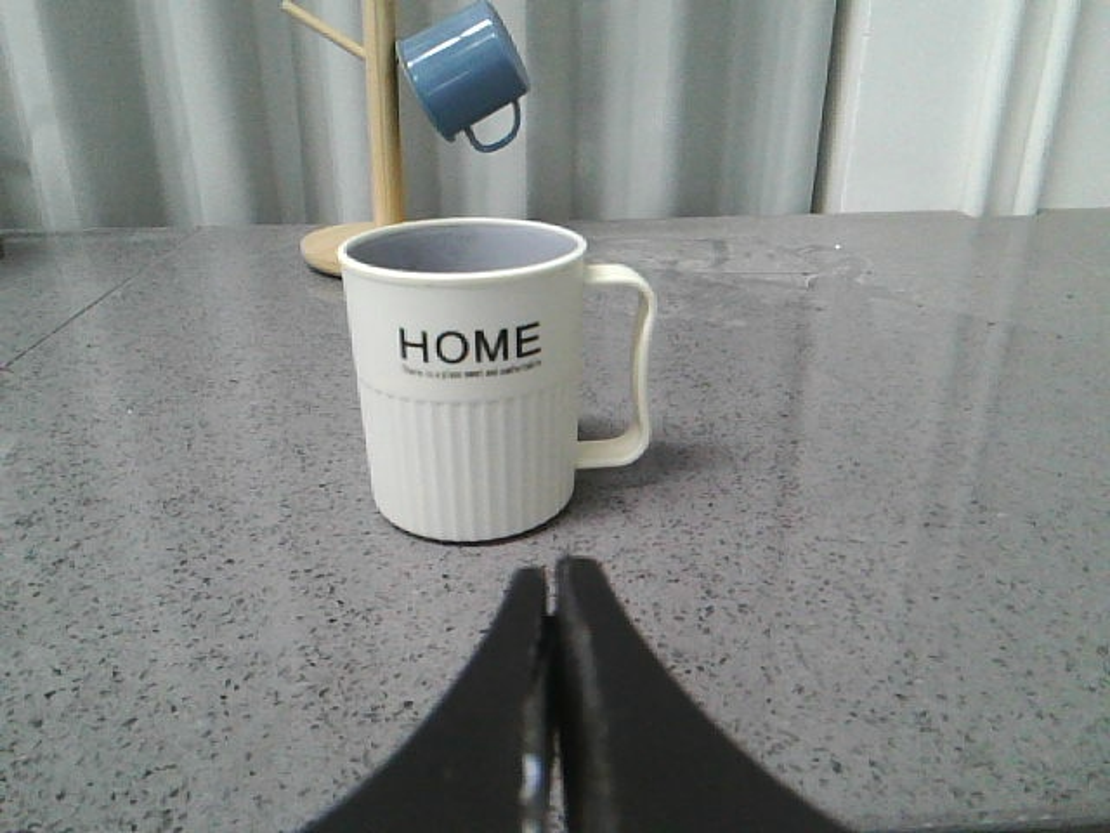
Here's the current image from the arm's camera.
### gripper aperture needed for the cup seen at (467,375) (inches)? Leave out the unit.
4.1

